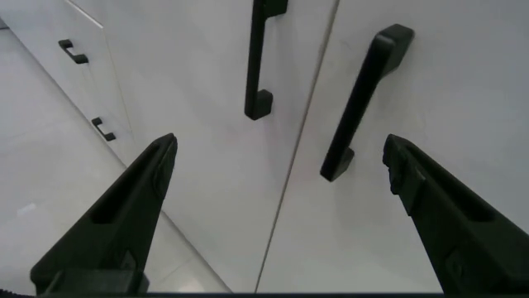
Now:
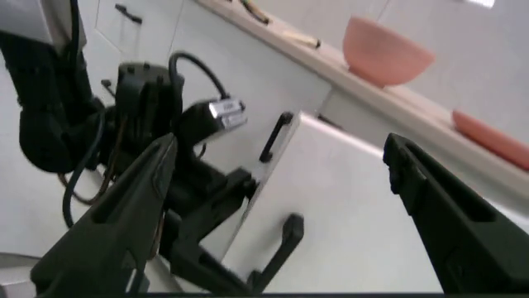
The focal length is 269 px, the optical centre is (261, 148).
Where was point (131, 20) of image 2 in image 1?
out of view
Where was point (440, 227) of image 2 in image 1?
on the gripper
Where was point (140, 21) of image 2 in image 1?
out of view
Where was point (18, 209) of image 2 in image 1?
[37, 220]
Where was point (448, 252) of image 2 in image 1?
on the gripper
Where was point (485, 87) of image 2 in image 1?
out of view
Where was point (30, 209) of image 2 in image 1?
[48, 218]
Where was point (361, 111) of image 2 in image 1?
out of view
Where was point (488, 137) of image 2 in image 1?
out of view
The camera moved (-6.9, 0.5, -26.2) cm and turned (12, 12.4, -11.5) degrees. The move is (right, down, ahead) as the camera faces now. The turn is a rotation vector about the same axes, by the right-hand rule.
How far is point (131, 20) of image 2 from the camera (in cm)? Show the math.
In image 1: out of view, so can't triangulate
Estimated depth ~ 75.3 cm
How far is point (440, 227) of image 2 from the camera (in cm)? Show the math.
In image 1: it moves with the camera, so can't triangulate
Estimated depth ~ 8.3 cm
